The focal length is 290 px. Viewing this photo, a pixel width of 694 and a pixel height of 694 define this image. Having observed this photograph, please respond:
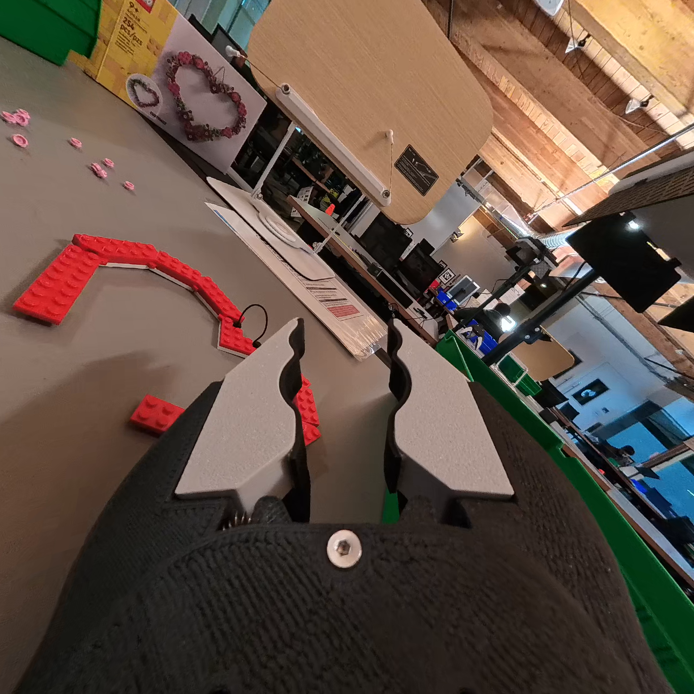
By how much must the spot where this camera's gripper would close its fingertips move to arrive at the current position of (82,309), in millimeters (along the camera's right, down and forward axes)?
(-141, -7, 3)

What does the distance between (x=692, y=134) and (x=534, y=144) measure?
7.225ft

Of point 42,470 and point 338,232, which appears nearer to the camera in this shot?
point 42,470

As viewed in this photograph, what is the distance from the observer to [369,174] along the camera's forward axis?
1.425 ft

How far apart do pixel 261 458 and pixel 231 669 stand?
36 millimetres

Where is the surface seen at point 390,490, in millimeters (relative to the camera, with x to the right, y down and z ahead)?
(33, 111, 225)

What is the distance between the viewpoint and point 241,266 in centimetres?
32.2

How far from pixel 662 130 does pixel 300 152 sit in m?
4.129

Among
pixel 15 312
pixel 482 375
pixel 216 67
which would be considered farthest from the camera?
pixel 216 67

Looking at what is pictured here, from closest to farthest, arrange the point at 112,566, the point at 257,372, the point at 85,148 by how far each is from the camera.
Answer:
1. the point at 112,566
2. the point at 257,372
3. the point at 85,148

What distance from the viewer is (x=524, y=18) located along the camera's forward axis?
10.612ft

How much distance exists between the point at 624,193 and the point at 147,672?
1.922 feet

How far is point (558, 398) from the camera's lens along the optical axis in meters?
2.897

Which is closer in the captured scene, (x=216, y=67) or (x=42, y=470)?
(x=42, y=470)

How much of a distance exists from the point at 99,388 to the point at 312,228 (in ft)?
5.787

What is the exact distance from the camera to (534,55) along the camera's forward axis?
3340 mm

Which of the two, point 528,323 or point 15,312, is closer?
point 15,312

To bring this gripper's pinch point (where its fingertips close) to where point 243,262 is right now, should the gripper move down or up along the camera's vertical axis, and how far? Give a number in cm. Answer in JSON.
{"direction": "up", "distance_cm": 8.4}

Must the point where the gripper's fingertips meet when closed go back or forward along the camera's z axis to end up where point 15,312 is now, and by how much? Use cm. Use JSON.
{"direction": "back", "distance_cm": 2.1}

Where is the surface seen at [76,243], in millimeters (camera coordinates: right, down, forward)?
(-162, -62, 174)

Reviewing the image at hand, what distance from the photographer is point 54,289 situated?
14.4 centimetres

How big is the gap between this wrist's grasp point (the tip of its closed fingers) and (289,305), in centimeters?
20.2

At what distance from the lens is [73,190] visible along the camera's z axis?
218 mm

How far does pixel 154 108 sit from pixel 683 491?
25.669 feet

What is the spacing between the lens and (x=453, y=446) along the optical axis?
0.238 feet

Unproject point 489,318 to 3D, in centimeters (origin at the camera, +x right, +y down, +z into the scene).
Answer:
(131.5, -26.6, 269.2)

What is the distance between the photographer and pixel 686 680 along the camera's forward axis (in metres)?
0.179
